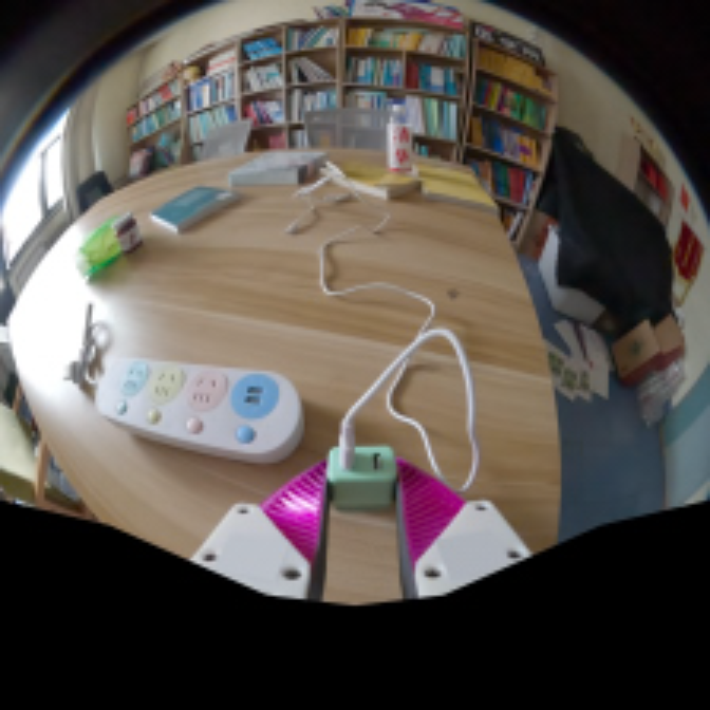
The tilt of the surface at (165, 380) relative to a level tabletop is 1 deg.
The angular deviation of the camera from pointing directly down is 36 deg.
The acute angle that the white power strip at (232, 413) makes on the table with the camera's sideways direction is 2 deg.
